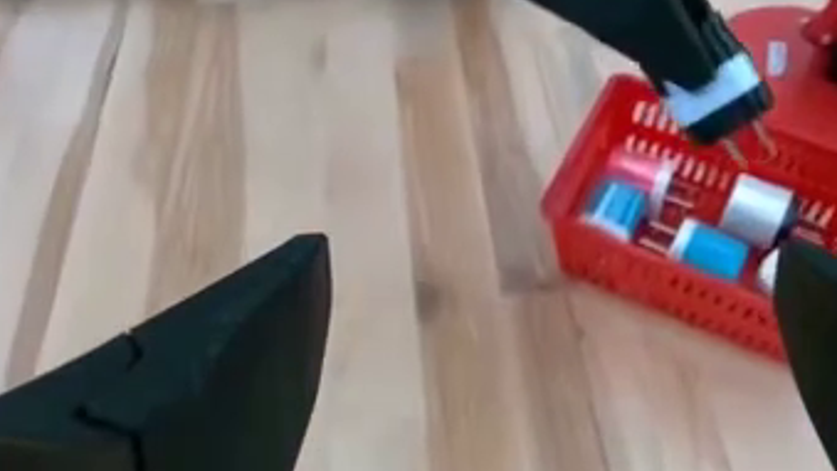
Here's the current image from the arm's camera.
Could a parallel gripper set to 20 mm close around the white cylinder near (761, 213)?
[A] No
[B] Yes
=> A
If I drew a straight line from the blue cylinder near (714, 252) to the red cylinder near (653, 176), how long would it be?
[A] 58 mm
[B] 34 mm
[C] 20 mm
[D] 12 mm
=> A
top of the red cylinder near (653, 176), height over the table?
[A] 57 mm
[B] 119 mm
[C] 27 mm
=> C
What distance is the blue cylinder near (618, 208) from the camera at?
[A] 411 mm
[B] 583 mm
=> A
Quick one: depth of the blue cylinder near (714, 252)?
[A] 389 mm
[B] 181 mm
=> A
